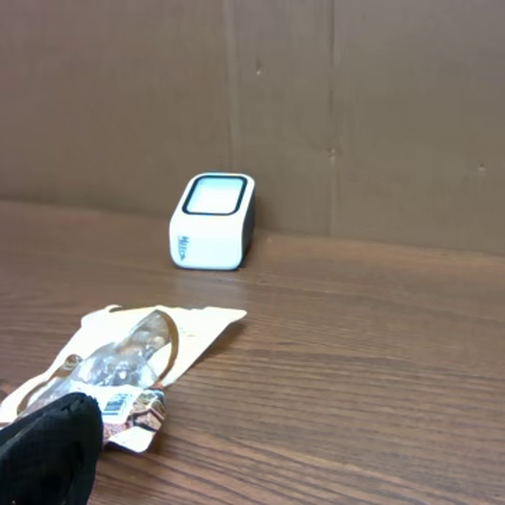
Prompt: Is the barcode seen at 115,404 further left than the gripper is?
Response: yes

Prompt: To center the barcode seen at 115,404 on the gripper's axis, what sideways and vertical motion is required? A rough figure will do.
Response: left: 14 cm; down: 15 cm

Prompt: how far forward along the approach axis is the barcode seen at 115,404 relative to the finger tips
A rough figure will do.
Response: 16 cm

